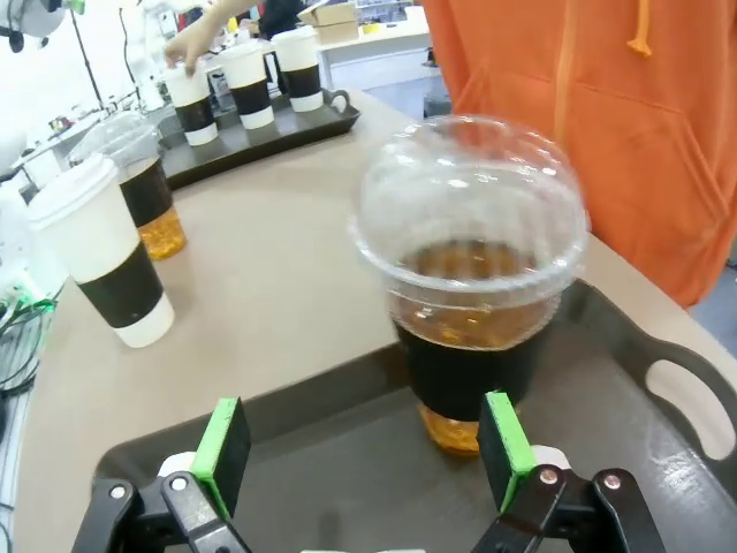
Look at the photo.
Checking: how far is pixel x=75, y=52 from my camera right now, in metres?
1.774
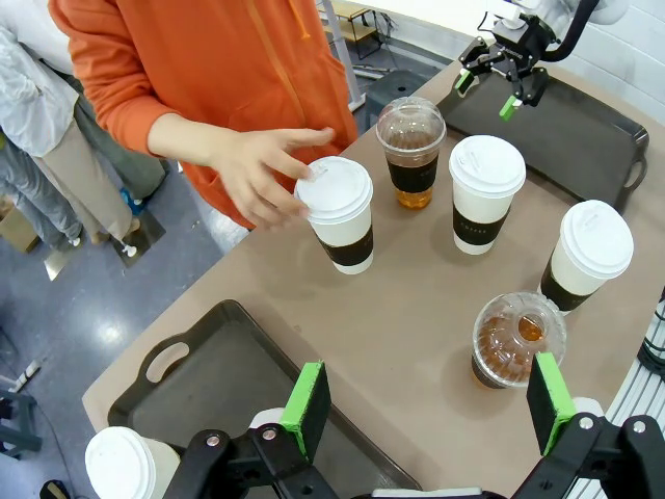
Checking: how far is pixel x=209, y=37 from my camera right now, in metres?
0.459
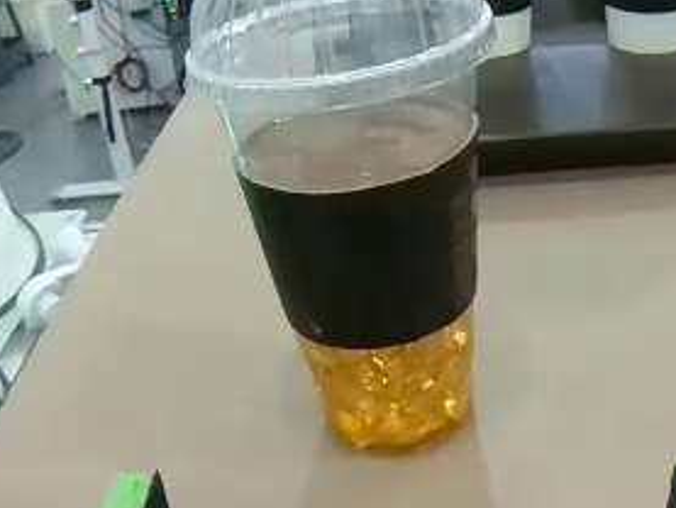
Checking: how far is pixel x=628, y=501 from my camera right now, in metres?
0.274
